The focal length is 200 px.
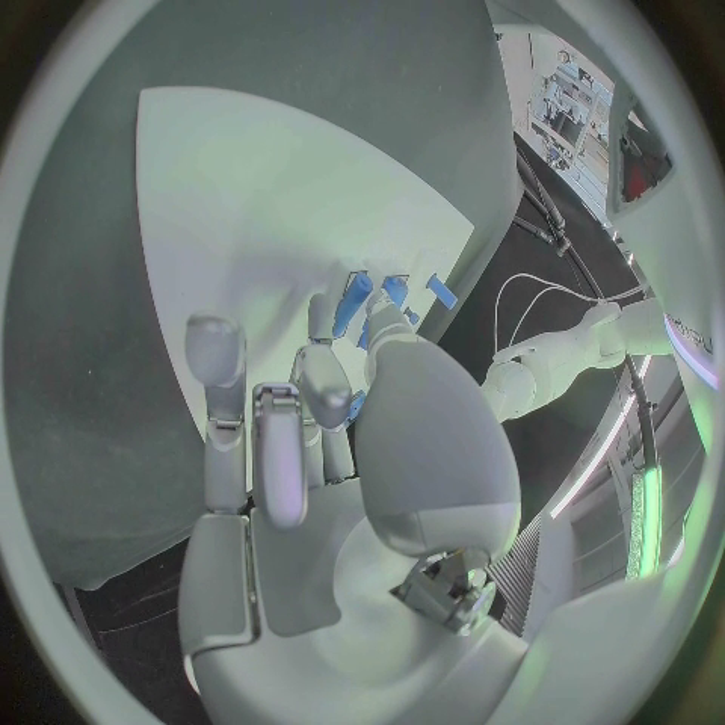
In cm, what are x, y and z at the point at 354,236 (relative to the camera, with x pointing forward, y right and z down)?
(12.8, 0.0, -6.8)

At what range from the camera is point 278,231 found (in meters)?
0.090

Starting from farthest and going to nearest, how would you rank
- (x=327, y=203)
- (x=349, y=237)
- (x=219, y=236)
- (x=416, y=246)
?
(x=416, y=246) → (x=349, y=237) → (x=327, y=203) → (x=219, y=236)

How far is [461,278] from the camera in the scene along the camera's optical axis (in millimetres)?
432

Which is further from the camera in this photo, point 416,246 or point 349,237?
point 416,246

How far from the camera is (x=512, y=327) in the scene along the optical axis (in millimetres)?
607

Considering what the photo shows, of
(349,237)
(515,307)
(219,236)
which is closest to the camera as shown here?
(219,236)

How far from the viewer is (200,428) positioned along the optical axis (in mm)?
129

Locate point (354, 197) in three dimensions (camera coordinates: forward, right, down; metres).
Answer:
(0.107, 0.000, -0.078)

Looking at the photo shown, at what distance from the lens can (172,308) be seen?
0.234 ft

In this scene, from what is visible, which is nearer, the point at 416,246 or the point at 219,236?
the point at 219,236

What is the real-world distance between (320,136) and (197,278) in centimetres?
7.7

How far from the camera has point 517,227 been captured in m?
0.517

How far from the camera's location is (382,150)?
9.6 cm

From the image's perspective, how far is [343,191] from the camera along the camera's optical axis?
9.9 centimetres

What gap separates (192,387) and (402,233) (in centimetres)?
18.6

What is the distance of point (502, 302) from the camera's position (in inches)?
24.04

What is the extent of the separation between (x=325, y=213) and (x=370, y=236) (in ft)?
0.152

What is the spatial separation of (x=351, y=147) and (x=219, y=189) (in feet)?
0.218

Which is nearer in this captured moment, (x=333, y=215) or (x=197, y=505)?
(x=333, y=215)

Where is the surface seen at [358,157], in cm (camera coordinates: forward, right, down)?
(9.0, 0.2, -8.9)

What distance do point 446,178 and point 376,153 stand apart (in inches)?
4.00

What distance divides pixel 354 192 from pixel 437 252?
0.170 metres
